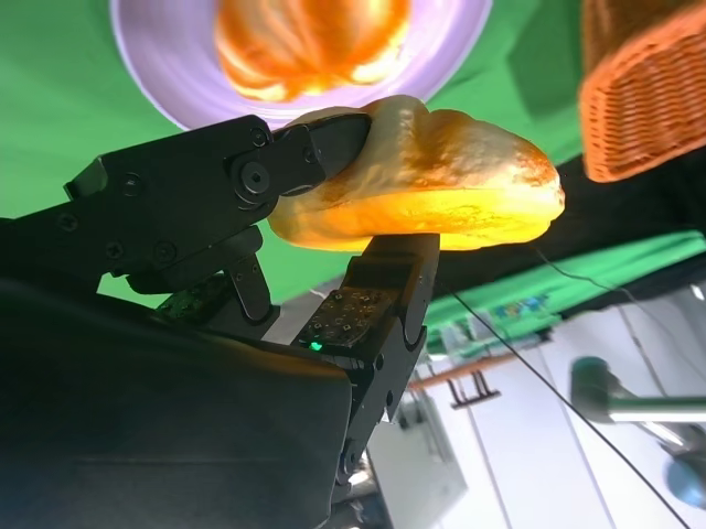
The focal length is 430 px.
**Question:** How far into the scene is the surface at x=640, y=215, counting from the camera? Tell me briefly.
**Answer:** The surface at x=640, y=215 sits 71 centimetres from the camera.

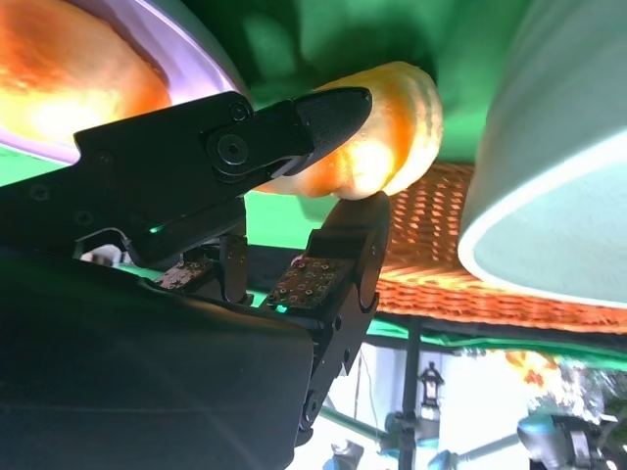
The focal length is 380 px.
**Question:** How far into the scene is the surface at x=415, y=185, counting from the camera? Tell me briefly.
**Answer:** The surface at x=415, y=185 sits 24 centimetres from the camera.

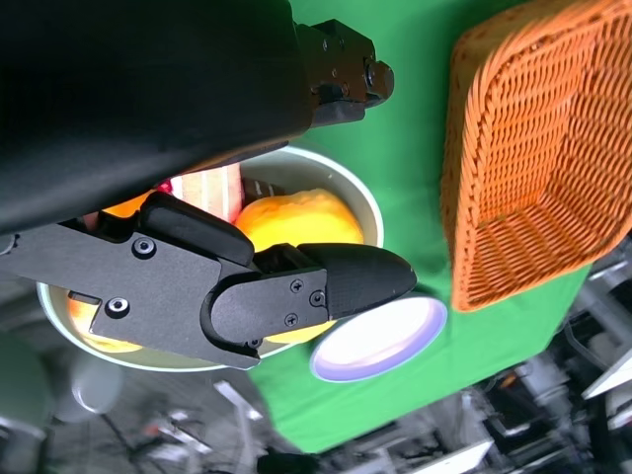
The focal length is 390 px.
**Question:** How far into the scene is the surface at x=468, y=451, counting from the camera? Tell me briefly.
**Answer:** The surface at x=468, y=451 sits 164 centimetres from the camera.

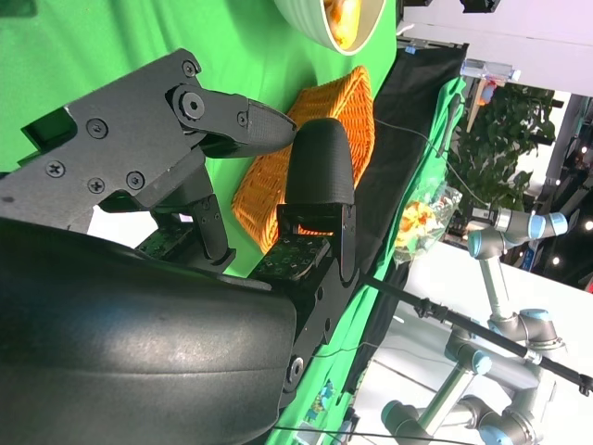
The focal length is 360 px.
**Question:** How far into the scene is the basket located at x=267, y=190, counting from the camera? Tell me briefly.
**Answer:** The basket located at x=267, y=190 sits 43 centimetres from the camera.

